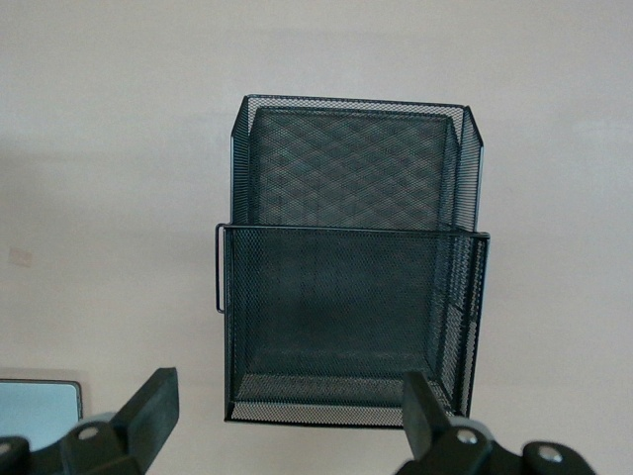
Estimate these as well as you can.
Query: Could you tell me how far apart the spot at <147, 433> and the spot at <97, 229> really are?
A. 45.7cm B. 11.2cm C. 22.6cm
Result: A
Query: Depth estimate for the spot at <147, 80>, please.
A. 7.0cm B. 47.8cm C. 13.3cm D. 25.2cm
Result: B
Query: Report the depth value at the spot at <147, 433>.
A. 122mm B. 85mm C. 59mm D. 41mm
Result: A
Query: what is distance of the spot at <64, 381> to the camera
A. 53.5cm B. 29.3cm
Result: A
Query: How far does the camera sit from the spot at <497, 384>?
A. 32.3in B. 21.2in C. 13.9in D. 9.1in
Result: B
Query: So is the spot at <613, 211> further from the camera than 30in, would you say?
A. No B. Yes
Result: A
